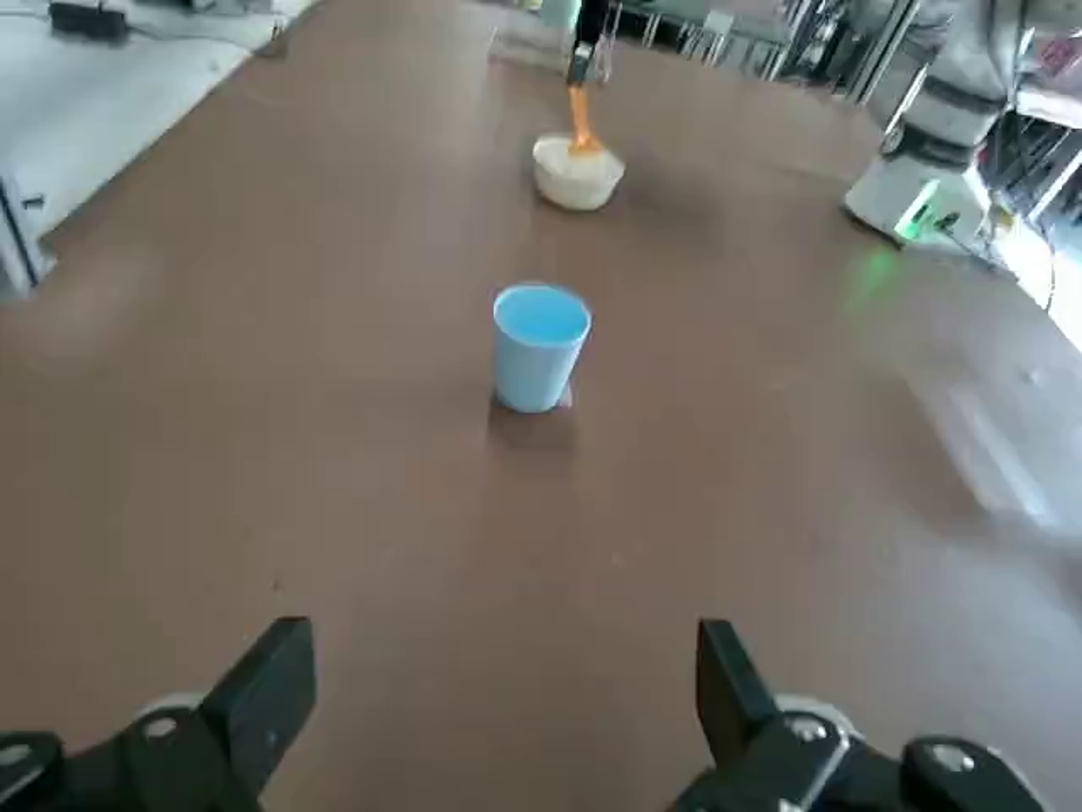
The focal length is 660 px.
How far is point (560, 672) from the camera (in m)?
0.400
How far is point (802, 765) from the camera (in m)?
0.087
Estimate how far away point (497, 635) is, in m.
0.408
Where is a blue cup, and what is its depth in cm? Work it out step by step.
Location: (543, 322)
Opposite edges: (542, 285), (542, 411)
Apparent span = 411 − 285 = 126 px
True span ≈ 10.4 cm
Depth = focal length × true span ÷ apparent span = 660 × 10.4 ÷ 126 = 54.5 cm
